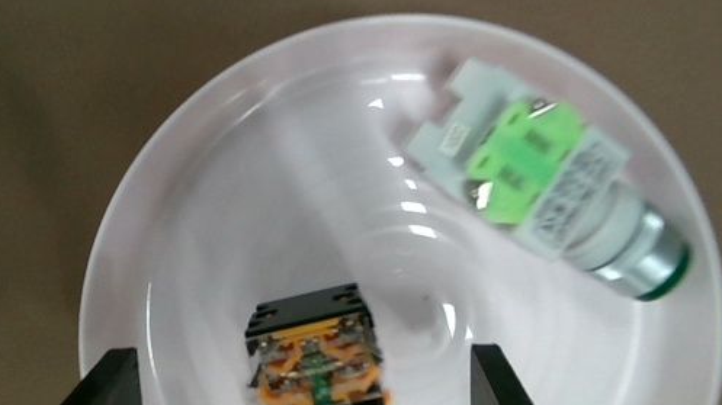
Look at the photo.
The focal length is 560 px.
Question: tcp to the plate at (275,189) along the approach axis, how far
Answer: About 8 millimetres.

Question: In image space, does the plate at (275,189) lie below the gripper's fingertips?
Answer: No.

